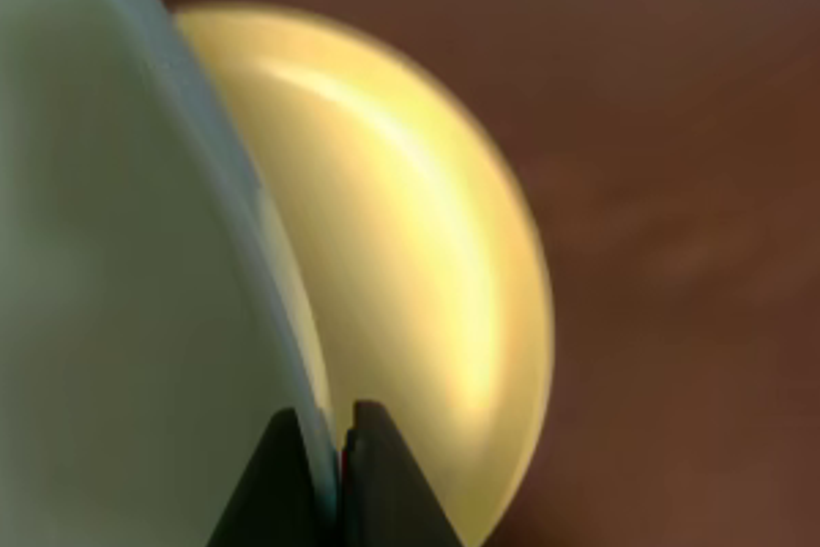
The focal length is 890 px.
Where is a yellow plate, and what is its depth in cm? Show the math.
Position in the image: (389, 184)
Edges: (315, 16), (502, 512)
Apparent size = √((502 - 315)² + (512 - 16)²) = 530 px
Physical size ≈ 15.9 cm
Depth = focal length · physical size / apparent size = 890 · 15.9 / 530 = 26.7 cm
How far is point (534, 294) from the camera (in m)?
0.279
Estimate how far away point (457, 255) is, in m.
0.283
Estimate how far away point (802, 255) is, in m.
0.389
